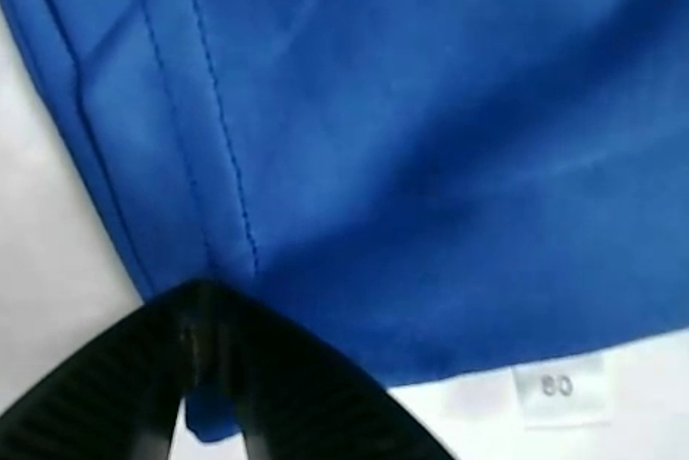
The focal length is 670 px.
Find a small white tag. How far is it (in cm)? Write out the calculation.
Position in the image: (564, 392)
Endpoints: (520, 400), (607, 386)
Size in the image = √((607 − 520)² + (400 − 386)²) = 88 px
Real size ≈ 1.7 cm
Depth = focal length × real size ÷ size in the image = 670 × 1.7 ÷ 88 = 12.9 cm
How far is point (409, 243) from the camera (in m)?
0.127
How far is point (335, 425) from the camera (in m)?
0.088
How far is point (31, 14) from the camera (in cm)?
11.6
